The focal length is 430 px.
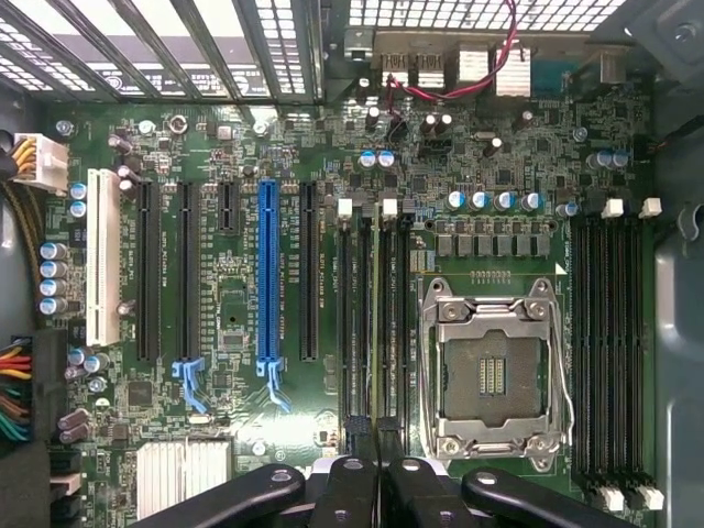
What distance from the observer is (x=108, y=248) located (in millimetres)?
213

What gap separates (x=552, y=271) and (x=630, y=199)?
5.1cm

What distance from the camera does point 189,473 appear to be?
0.21m

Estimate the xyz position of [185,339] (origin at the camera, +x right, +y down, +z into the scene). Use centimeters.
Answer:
(-8.4, 3.6, 21.8)

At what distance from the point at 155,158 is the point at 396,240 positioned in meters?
0.13

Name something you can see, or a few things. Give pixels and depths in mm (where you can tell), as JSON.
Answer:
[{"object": "ram", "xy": [376, 330]}, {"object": "CPU socket", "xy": [490, 373], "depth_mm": 227}]

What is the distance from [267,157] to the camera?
0.23 meters

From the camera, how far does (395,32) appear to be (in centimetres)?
19.5

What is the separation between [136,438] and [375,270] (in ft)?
0.50

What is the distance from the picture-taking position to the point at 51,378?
0.675ft

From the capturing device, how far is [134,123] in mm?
224

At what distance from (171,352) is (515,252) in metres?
0.19

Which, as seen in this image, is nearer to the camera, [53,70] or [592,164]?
[53,70]

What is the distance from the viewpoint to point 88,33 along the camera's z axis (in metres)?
0.16

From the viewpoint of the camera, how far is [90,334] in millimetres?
207

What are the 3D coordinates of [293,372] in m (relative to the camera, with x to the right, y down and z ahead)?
(-0.030, 0.054, 0.226)
